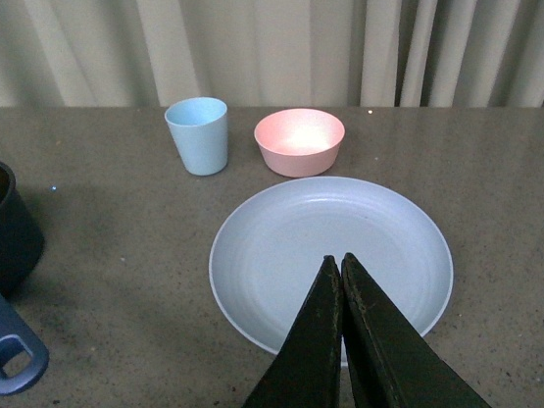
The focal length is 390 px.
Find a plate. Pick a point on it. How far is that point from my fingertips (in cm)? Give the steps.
Where the fingertips would meet: pixel (337, 265), depth ≈ 10.0 cm
Plate: pixel (271, 245), depth ≈ 40.2 cm
Ahead = object depth - fingertip depth = 40.2 - 10.0 = 30.2 cm
Right of the fingertips ≈ -4.5 cm
Down from the fingertips ≈ 4.8 cm
Total distance = sqrt(ahead^2 + right^2 + down^2) = sqrt(30.2^2 + (-4.5)^2 + 4.8^2) = 30.9 cm
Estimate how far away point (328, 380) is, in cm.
6.0
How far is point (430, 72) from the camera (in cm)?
66.0
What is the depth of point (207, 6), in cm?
59.6
